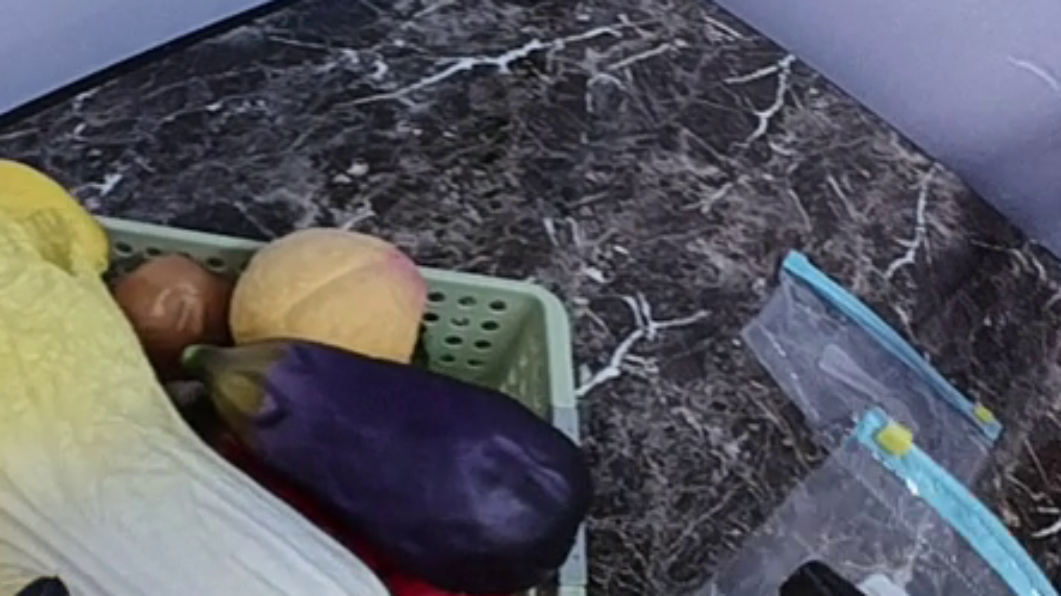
[INFO] deeper object, the eggplant vs the blue strip near (798, 264): The blue strip.
[INFO] d(the blue strip near (798, 264), the eggplant near (463, 489)): 37.1 cm.
[INFO] the eggplant len: 14.4 cm.
[INFO] the eggplant width, estimated: 5.8 cm.
